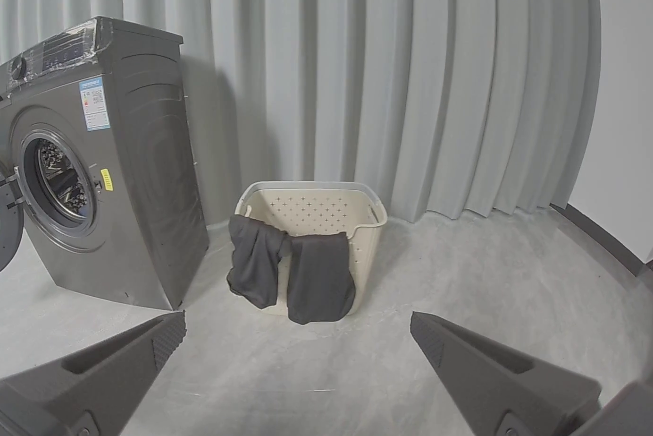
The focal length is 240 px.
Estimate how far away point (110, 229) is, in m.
0.563
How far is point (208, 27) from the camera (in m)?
0.840
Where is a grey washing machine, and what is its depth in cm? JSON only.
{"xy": [91, 165], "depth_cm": 49.0}
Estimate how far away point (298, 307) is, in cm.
59.3
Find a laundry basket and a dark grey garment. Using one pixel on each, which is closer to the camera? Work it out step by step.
Laundry basket: at (298, 208), depth: about 81.2 cm
Dark grey garment: at (321, 283), depth: about 56.7 cm
Comparison: 56.7 < 81.2
Answer: dark grey garment
